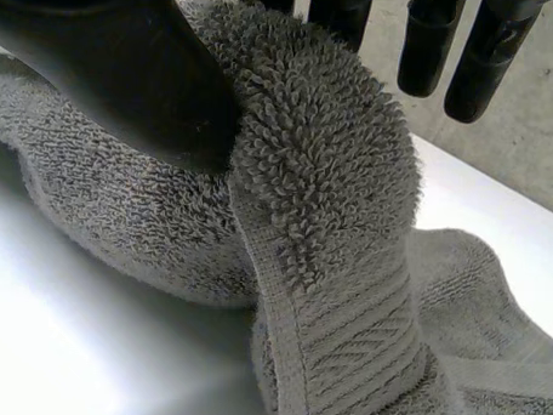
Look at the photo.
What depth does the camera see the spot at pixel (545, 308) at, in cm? 42.9 centimetres
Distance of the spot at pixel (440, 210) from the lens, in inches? 21.4 inches
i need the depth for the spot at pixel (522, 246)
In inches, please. 20.5 inches
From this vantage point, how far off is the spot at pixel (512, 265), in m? 0.480 metres
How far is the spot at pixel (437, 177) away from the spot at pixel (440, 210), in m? 0.090 metres
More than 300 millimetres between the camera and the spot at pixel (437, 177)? yes
